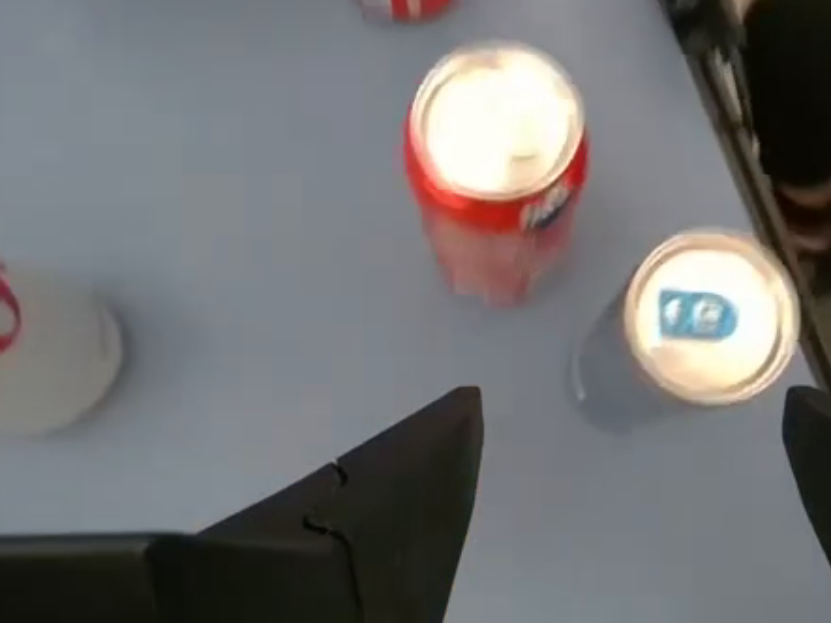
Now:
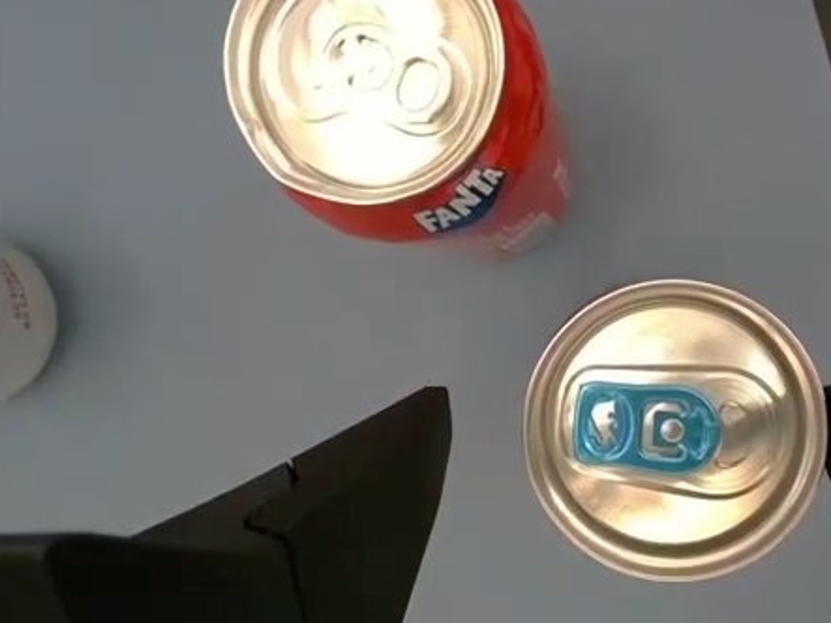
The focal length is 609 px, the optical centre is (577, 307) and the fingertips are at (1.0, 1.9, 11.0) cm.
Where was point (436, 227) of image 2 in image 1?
[527, 223]
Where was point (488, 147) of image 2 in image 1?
[566, 174]
